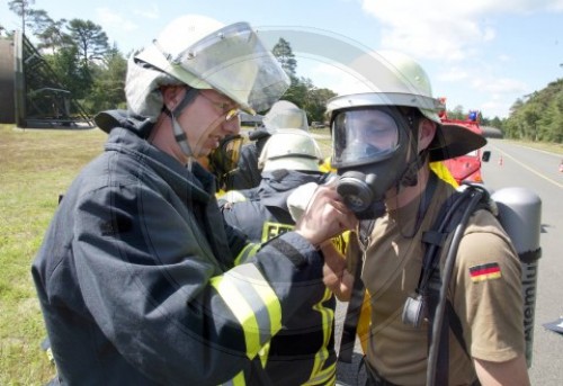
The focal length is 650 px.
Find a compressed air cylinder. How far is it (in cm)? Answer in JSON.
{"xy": [525, 244], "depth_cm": 142.6}
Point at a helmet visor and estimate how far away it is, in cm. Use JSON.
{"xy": [235, 66], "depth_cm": 128.7}
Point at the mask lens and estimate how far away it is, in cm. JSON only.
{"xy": [364, 136], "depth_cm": 136.9}
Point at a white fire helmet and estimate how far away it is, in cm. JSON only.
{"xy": [205, 65], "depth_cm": 125.2}
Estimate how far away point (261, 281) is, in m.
1.11
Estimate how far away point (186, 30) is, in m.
1.26
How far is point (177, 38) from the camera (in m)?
1.26
